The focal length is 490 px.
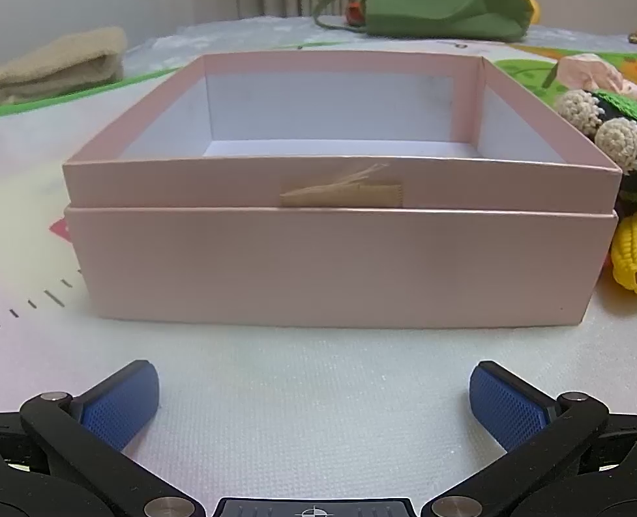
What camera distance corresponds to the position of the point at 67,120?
41.3cm

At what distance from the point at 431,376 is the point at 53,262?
0.185 metres

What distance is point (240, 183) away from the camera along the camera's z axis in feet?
0.498

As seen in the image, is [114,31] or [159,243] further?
[114,31]

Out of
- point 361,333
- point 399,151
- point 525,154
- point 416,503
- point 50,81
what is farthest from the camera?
point 50,81

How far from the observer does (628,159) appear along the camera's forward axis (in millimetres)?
165

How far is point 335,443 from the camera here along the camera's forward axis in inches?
5.24

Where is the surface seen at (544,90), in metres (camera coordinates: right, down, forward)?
(0.233, -0.172, 0.444)

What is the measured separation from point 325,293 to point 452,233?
48 mm

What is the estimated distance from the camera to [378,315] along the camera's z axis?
17.4 cm

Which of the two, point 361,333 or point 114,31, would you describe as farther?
point 114,31

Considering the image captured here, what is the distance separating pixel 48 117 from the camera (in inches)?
16.20

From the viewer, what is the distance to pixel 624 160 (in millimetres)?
166

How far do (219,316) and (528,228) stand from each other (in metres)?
0.114

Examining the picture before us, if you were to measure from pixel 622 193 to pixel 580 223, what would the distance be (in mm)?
55

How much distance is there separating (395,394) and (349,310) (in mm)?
37

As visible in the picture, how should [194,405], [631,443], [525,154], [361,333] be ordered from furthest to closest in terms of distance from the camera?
[525,154], [361,333], [194,405], [631,443]

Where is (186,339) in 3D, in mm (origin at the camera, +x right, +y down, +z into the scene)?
(-48, 30, 174)

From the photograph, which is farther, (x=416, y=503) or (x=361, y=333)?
(x=361, y=333)

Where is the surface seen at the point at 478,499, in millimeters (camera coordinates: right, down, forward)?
(23, 35, 62)

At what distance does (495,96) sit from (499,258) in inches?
6.11

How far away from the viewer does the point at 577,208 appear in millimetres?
149

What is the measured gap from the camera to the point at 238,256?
0.164 m
